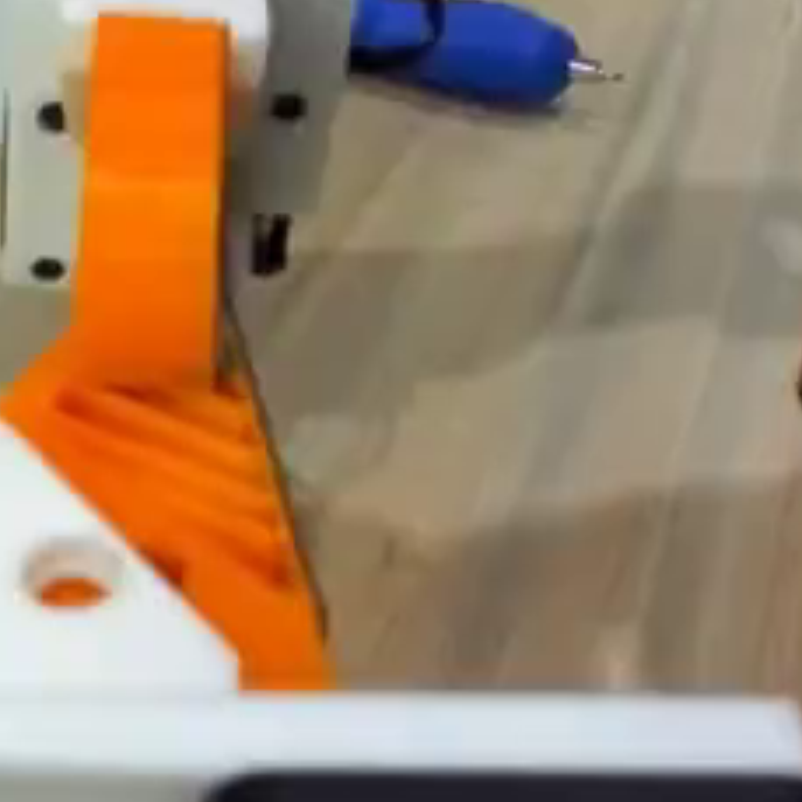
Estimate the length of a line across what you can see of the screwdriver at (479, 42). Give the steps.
Physical size ≈ 4.5 cm
Endpoints: (468, 98), (488, 2)
Apparent size = √((488 - 468)² + (98 - 2)²) = 98 px
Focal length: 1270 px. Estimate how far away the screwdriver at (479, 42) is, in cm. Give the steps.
Distance from the camera = focal length × physical size / apparent size = 1270 × 4.5 / 98 = 58.3 cm
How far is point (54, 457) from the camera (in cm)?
16.0
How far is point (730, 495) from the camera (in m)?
0.397
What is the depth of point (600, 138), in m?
0.587
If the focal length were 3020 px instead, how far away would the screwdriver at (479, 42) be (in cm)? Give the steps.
Distance from the camera = focal length × physical size / apparent size = 3020 × 4.5 / 98 = 138.7 cm
